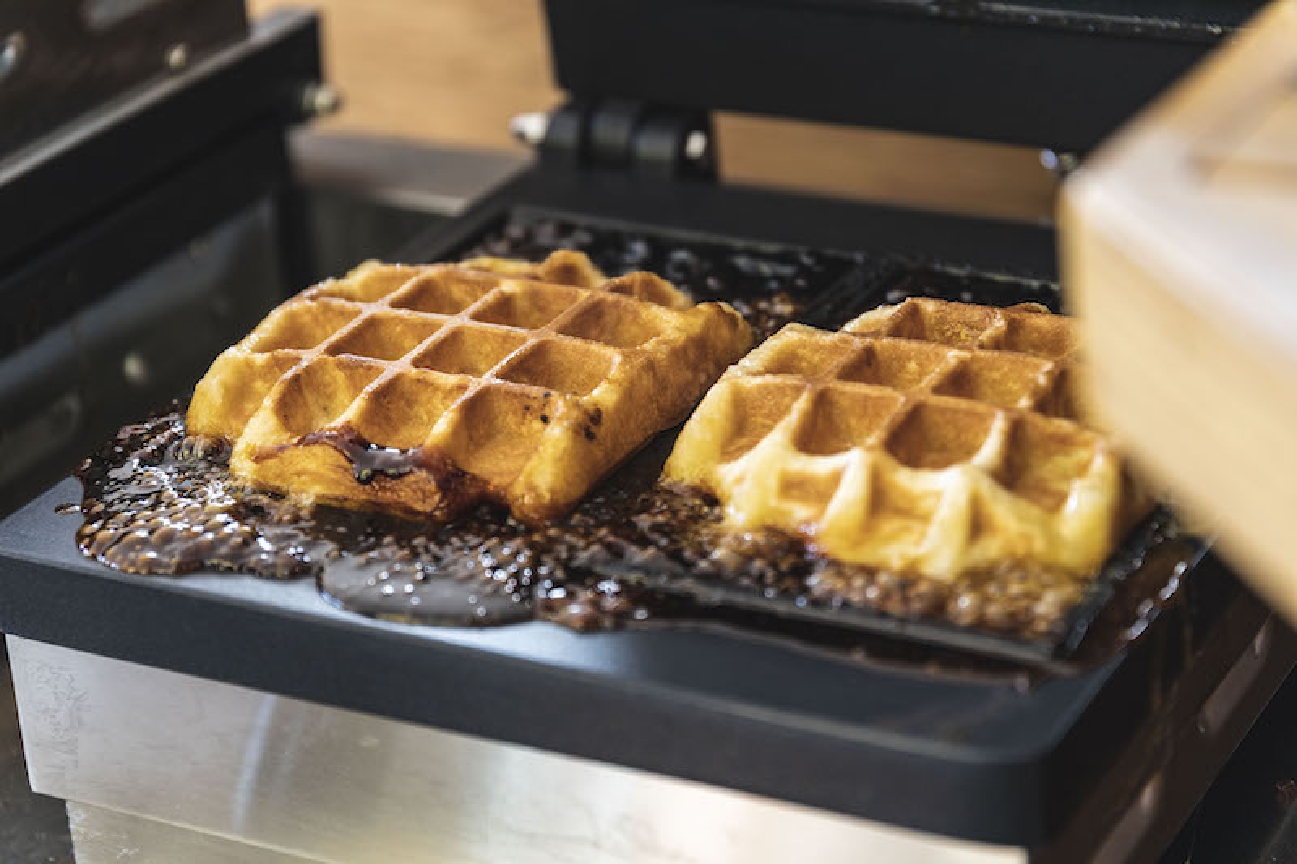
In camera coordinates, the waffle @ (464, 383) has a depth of 62.7 cm.
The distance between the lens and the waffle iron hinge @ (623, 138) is 81.5 cm.
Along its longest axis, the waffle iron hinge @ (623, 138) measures 6.2 cm.
